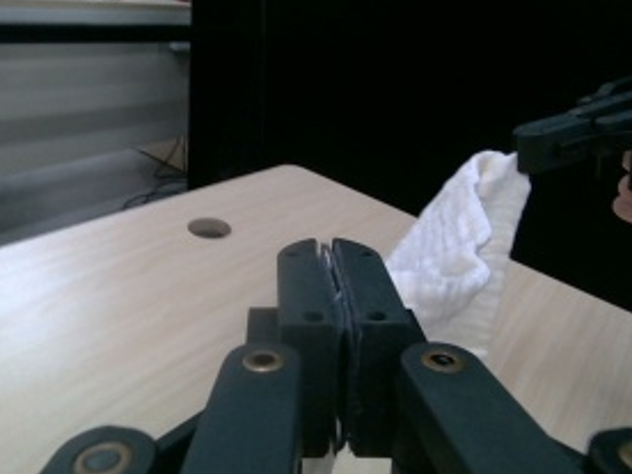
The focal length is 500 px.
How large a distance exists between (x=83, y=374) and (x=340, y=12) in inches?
46.89

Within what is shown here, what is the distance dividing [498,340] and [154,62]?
5.169 ft

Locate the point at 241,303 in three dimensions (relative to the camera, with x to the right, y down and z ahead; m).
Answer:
(-0.069, 0.061, 0.449)

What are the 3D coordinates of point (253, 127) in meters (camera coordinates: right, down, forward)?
(-0.204, -0.350, 1.586)

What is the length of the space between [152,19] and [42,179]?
0.833m

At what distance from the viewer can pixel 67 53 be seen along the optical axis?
1422mm

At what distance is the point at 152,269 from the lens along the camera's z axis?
1.537 ft

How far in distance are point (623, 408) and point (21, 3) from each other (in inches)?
60.11

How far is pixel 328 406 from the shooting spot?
0.261 ft

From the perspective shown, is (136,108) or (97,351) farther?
(136,108)

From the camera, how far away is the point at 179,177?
2.228 metres

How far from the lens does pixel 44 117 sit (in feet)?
4.730

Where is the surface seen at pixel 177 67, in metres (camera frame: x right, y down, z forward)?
(-0.502, -0.610, 1.769)

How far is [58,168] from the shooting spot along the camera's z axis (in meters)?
2.027

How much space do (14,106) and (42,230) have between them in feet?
1.454

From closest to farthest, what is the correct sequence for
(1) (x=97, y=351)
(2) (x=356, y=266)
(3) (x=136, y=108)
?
(2) (x=356, y=266) → (1) (x=97, y=351) → (3) (x=136, y=108)

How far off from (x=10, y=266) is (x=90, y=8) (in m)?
1.255

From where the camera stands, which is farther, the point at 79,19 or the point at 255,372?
the point at 79,19

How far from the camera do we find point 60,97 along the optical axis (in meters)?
1.460

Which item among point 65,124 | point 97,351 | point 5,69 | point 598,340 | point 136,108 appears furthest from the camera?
point 136,108

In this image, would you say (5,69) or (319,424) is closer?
(319,424)

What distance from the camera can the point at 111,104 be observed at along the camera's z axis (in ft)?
5.279

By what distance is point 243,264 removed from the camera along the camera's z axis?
0.505m
